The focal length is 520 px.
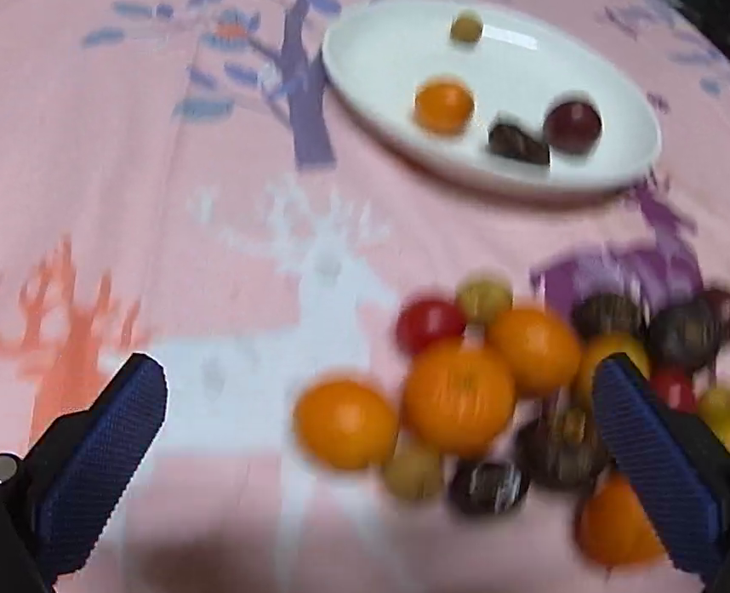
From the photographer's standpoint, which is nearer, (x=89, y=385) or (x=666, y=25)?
(x=89, y=385)

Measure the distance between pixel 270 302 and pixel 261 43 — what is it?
24.4 cm

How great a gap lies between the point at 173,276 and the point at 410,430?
0.422 feet

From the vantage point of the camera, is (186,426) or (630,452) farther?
(186,426)

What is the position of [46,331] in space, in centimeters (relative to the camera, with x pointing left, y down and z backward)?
(14.0, 2.0, -20.2)

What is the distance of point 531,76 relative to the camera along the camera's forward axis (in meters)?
0.398

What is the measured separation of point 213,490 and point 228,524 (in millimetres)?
14

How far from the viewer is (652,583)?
0.174m

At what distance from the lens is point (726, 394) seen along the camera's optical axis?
212 mm

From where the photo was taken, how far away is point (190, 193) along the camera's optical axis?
0.875 ft

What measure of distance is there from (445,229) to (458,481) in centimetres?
14.3

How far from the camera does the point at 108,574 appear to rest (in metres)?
0.153

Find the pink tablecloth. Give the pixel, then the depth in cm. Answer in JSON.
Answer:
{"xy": [43, 183], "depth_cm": 24.8}

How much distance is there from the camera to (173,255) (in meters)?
0.242

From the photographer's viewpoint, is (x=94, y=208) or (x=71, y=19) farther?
(x=71, y=19)

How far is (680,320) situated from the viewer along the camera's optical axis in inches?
8.84

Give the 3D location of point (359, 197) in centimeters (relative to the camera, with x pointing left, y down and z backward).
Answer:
(0.3, -5.4, -28.5)

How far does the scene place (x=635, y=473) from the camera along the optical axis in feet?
0.290
